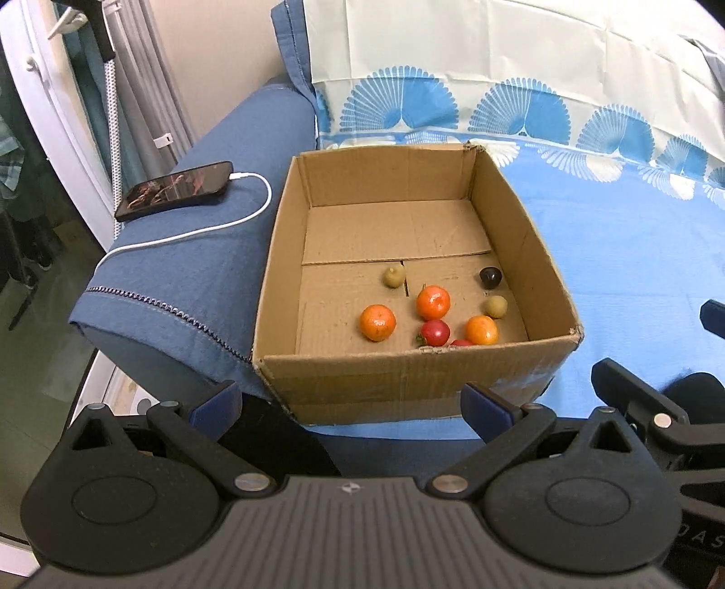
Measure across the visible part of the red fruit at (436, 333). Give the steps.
Actual size ≈ 3.3 cm
Opposite edges: (420, 333), (450, 333)
Size in pixels = 450 - 420 = 30 px
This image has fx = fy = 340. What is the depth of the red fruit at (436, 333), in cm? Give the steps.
Distance = focal length * actual size / size in pixels = 340 * 3.3 / 30 = 37.4 cm
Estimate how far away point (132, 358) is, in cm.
28.5
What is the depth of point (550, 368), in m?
0.27
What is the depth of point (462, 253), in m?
0.45
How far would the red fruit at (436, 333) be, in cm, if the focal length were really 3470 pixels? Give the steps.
Distance = focal length * actual size / size in pixels = 3470 * 3.3 / 30 = 381.7 cm
